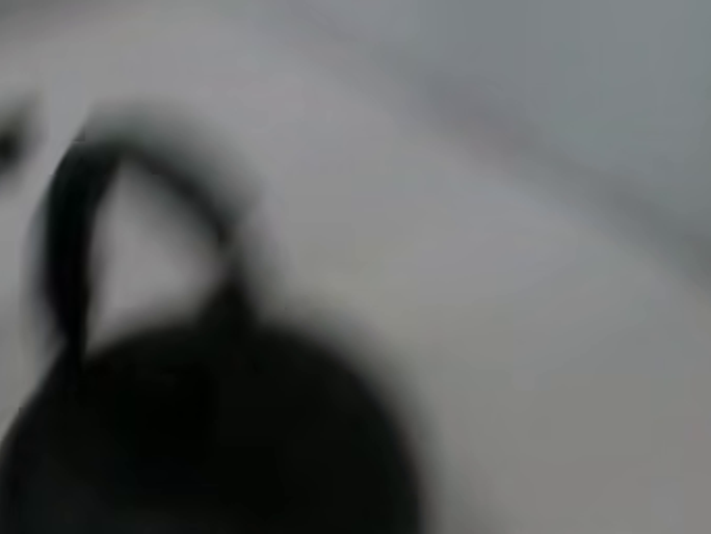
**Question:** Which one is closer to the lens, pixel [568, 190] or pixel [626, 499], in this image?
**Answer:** Pixel [626, 499].

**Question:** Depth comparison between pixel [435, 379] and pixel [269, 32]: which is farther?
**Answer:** Pixel [269, 32].

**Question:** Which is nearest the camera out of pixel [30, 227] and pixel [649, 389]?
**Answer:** Pixel [649, 389].

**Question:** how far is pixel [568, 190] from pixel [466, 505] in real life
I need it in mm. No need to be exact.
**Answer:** ~197 mm.

